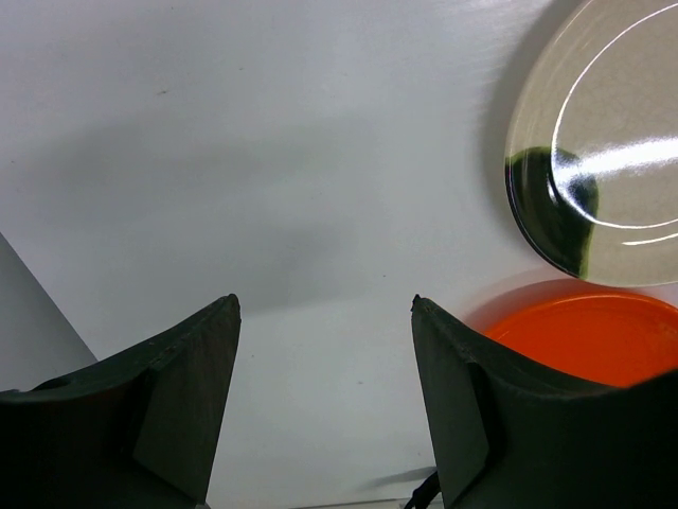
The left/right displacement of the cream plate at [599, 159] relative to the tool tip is 12.7cm right.
